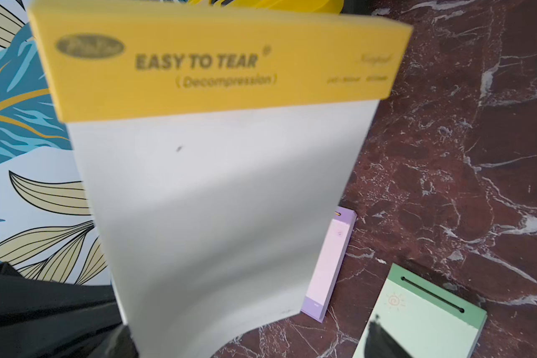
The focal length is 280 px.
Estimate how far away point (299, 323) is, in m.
0.41
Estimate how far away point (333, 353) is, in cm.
37.0
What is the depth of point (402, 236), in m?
0.36
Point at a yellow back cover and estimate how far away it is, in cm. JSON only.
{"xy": [135, 58], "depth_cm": 5.4}
